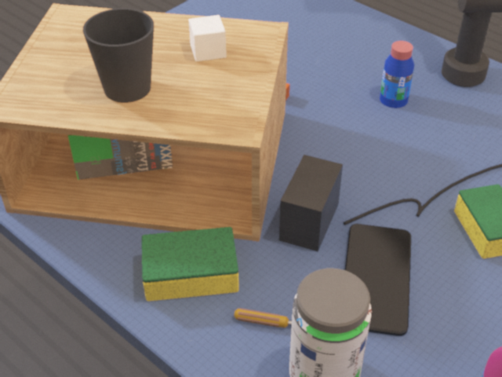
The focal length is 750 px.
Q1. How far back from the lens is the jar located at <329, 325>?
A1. 0.682 m.

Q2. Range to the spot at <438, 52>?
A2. 1.238 m.

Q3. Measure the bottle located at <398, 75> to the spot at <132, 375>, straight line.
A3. 1.138 m.

